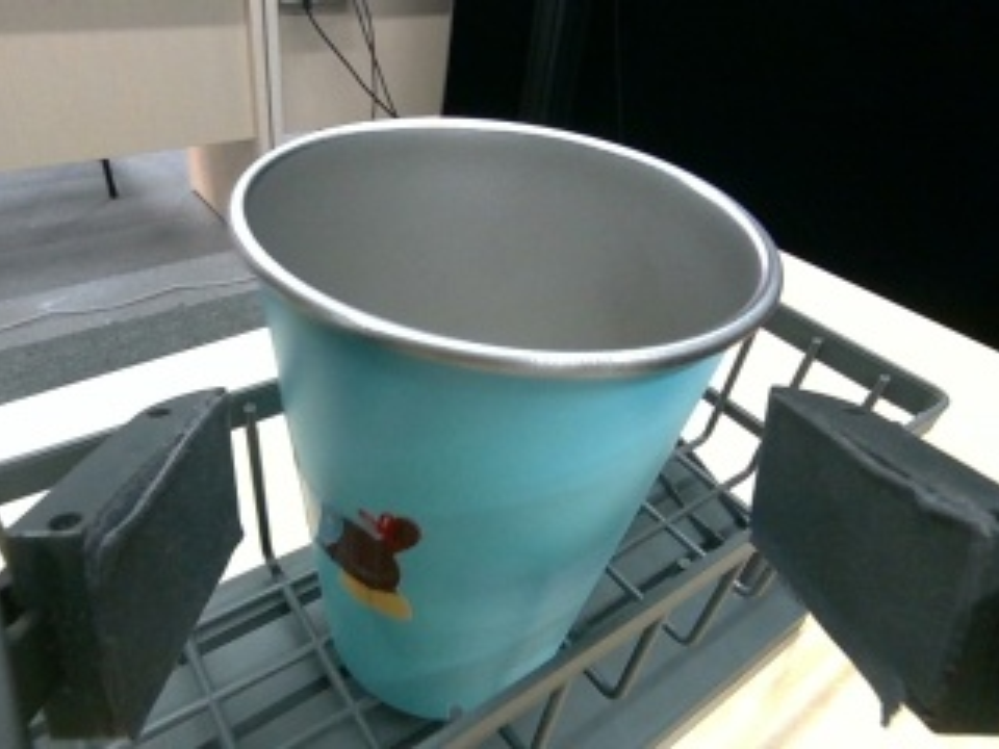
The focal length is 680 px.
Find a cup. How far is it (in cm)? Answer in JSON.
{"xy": [485, 469], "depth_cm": 9.5}
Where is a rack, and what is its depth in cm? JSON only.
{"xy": [856, 366], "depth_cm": 19.2}
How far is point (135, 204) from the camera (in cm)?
188.5
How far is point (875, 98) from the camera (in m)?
0.87
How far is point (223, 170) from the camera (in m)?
1.73
